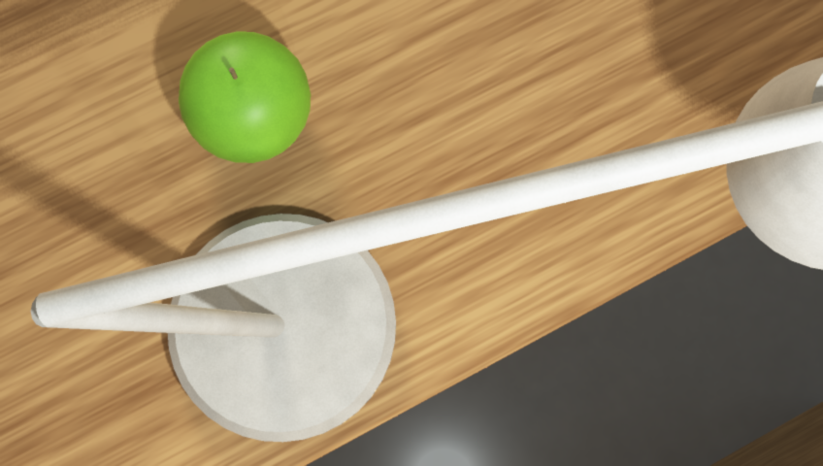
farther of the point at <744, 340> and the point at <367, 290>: the point at <744, 340>
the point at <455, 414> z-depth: 1.39 metres
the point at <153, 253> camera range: 0.53 metres
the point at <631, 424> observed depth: 1.39 metres
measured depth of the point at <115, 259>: 0.53 metres
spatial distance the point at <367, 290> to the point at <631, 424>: 0.97 metres
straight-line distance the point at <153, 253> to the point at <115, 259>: 0.02 metres
